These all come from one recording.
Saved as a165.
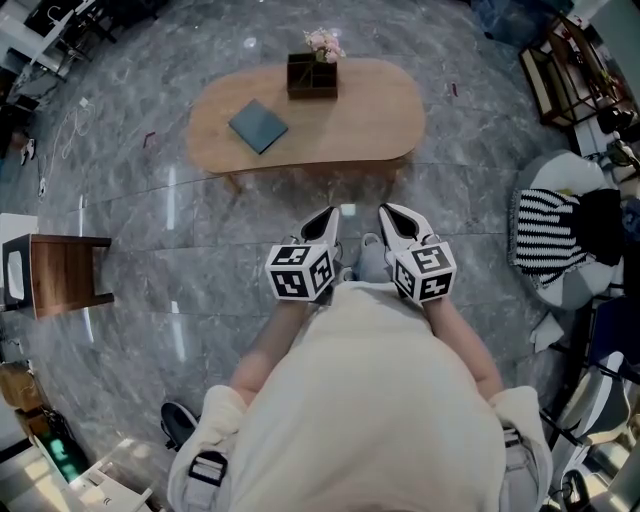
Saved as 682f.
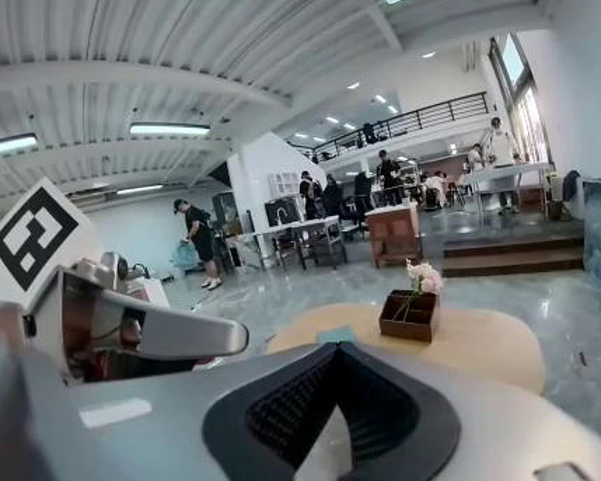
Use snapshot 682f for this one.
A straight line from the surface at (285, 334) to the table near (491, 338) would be eighty-one centimetres long.
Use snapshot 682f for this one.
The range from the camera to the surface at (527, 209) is two hundred eight centimetres.
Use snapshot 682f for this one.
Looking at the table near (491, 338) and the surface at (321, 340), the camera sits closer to the table near (491, 338).
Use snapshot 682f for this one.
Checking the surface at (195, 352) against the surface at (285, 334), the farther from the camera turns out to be the surface at (285, 334).
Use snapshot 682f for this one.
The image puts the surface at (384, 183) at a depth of three hundred sixty-five centimetres.
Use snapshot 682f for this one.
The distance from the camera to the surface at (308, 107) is two hundred ninety-six centimetres.
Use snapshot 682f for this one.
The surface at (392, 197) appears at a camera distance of three hundred fifty-eight centimetres.
